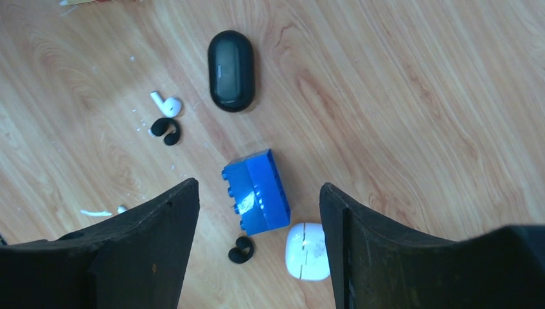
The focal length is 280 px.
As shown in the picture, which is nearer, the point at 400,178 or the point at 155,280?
the point at 155,280

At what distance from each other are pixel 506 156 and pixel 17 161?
0.47 m

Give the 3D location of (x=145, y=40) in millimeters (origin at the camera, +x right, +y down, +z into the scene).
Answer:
(-113, -103, 250)

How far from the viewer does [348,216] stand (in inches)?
3.68

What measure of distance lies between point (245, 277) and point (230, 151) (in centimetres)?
13.1

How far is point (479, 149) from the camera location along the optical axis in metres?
0.24

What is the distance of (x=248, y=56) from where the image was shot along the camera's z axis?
22.6 cm

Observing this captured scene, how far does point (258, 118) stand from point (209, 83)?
52mm

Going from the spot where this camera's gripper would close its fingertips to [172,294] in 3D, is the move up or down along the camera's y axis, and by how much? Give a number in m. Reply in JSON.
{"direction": "down", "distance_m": 0.037}

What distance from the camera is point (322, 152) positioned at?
0.25 m

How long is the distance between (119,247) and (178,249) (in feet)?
0.15

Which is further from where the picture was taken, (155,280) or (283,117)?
(283,117)

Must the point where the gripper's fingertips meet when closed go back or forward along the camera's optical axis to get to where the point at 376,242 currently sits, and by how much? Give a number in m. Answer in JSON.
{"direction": "back", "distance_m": 0.080}

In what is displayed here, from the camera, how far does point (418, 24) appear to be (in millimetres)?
229

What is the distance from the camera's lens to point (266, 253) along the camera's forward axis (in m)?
0.28

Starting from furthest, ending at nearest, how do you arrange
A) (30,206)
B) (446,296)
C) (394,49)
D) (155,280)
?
(30,206) > (394,49) > (155,280) > (446,296)

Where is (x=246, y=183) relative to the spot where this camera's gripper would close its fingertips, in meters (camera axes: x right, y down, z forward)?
(-0.013, 0.008, 0.082)

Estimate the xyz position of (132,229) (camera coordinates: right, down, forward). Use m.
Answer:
(-0.042, 0.023, 0.083)

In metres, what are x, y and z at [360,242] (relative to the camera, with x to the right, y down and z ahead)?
(0.027, 0.026, 0.081)

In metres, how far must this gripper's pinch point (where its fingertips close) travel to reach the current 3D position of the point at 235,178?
0.09

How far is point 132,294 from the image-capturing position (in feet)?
0.25

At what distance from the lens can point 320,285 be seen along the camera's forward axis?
0.28 m

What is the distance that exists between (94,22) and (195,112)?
0.12 m

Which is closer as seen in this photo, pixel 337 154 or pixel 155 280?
pixel 155 280

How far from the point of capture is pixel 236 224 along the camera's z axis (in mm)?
272

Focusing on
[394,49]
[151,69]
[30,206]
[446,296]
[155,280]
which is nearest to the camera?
[446,296]

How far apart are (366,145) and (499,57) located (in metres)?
0.13
